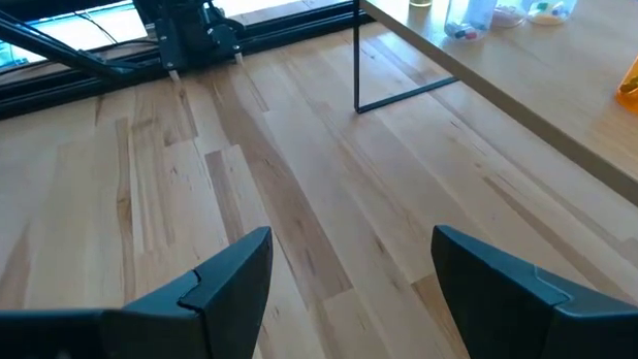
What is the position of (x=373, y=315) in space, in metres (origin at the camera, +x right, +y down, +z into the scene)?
(0.044, 0.110, 0.269)

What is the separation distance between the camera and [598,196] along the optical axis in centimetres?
33.1

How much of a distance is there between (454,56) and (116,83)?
0.508 metres

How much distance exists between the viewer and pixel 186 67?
1.779 feet

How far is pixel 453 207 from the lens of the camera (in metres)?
0.334

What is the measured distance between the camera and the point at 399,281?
28.6 cm

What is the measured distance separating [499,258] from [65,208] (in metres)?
0.435

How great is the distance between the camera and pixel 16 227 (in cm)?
35.7

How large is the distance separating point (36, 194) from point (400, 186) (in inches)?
16.31

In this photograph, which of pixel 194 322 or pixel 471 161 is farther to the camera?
pixel 471 161

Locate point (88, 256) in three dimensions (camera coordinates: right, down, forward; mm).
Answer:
(-225, 75, 326)

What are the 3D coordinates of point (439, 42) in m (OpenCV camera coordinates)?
(0.095, -0.108, 0.262)

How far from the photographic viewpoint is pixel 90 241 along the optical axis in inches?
13.28

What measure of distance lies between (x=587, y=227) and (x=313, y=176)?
274mm

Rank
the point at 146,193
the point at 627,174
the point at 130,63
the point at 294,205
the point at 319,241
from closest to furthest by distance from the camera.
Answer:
the point at 627,174 → the point at 319,241 → the point at 294,205 → the point at 146,193 → the point at 130,63

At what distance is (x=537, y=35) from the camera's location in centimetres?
26.7

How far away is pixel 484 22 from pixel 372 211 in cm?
19.1

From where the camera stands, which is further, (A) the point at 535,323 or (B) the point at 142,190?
(B) the point at 142,190

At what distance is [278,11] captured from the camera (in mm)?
677

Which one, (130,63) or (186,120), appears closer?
(186,120)

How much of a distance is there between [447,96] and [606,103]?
27.0cm

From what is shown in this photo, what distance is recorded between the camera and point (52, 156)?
433 millimetres

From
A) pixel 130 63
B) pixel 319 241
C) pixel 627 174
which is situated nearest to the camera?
pixel 627 174
